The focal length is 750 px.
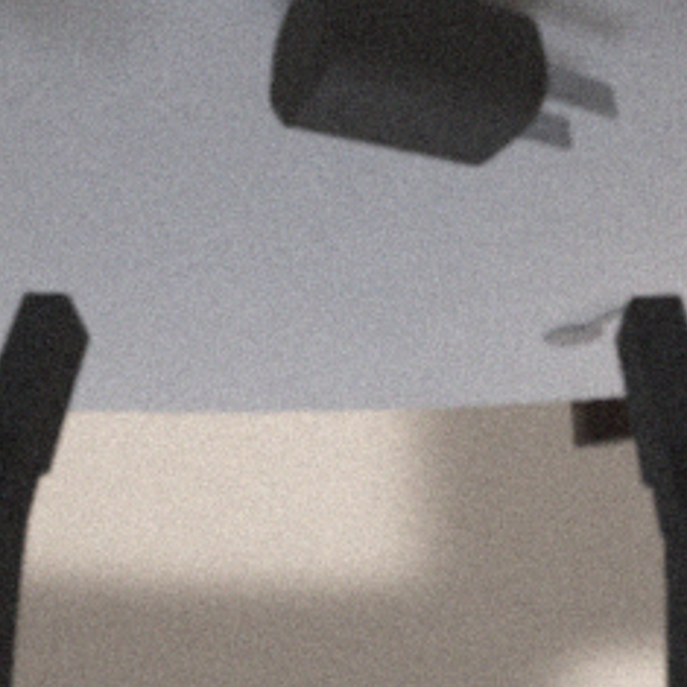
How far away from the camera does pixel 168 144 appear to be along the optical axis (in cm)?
15.6

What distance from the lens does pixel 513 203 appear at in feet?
0.609

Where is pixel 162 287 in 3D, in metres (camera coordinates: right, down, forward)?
(-0.061, -0.018, 0.249)

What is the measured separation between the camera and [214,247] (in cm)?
21.3

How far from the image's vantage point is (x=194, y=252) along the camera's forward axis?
21.8cm

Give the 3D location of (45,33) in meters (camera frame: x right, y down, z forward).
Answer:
(-0.053, -0.052, 0.116)

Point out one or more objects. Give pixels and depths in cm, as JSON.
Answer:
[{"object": "key", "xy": [580, 331], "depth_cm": 30.0}, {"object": "charger", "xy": [419, 68], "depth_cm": 9.7}]

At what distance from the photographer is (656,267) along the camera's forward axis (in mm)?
235

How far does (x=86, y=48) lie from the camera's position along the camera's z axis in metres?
0.121

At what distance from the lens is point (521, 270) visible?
0.235 metres

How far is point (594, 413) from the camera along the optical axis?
84.50 inches
